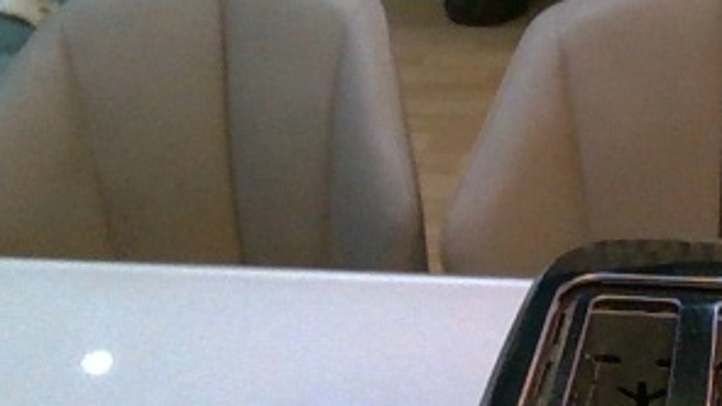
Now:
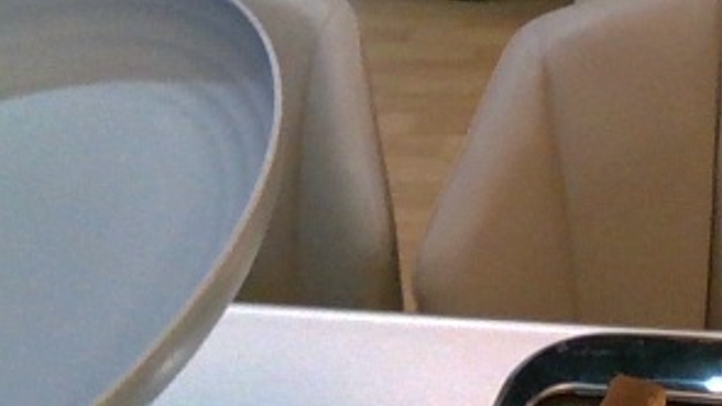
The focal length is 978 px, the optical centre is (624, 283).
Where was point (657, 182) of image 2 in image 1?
[668, 157]
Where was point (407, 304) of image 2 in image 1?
[433, 268]
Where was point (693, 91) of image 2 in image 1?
[701, 71]
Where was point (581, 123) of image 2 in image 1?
[596, 101]
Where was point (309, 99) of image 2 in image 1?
[340, 84]
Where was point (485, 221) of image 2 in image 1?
[508, 191]
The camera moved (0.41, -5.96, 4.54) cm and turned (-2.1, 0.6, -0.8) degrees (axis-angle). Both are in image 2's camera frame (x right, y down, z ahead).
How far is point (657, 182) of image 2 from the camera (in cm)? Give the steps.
Match in image 1: (668, 157)
Lens distortion: small
Without the rotation = (668, 157) rotated by (2.1, -0.6, 0.8) degrees = (660, 121)
Shift in y = 121 - 182 = -61 px
Pixels from centre = 121 - 283 = -162 px
Depth = (focal length × move down - pixels from centre × move ahead) / shift = (978 × (-5.96) - (-162) × 4.54) / (-61) = (-5828.88 - (-735.48)) / (-61) = -5093.4 / (-61) = 83.5 cm
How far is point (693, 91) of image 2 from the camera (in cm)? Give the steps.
Match in image 1: (701, 71)
Lens distortion: small
Without the rotation = (701, 71) rotated by (2.1, -0.6, 0.8) degrees = (695, 34)
Shift in y = 34 - 91 = -57 px
Pixels from centre = 34 - 283 = -249 px
Depth = (focal length × move down - pixels from centre × move ahead) / shift = (978 × (-5.96) - (-249) × 4.54) / (-57) = (-5828.88 - (-1130.46)) / (-57) = -4698.42 / (-57) = 82.4 cm
